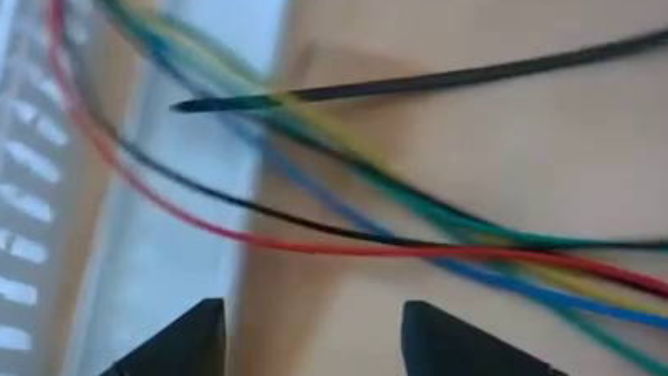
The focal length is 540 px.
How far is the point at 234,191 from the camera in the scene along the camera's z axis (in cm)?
19.2

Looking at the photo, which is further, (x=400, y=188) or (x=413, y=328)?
(x=400, y=188)

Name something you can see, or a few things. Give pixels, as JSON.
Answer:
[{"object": "cables", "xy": [396, 232]}]

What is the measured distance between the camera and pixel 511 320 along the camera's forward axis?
0.166 m

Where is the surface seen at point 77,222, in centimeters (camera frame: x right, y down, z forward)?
(-9.9, 1.3, 19.6)

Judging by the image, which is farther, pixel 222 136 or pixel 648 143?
pixel 222 136

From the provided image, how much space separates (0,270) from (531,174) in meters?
0.178

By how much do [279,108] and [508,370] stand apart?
0.142 meters

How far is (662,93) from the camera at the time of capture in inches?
6.85

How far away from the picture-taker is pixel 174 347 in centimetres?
7.7

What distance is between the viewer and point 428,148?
18.3 cm

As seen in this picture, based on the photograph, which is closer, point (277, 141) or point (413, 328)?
point (413, 328)

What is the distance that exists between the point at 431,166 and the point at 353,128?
1.18 inches

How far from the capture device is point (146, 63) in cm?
21.6

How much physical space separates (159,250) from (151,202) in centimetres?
1.9

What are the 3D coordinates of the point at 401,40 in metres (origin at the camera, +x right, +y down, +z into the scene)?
(0.023, -0.051, 0.196)

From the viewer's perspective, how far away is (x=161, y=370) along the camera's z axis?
0.226 feet

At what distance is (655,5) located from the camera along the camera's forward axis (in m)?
0.183
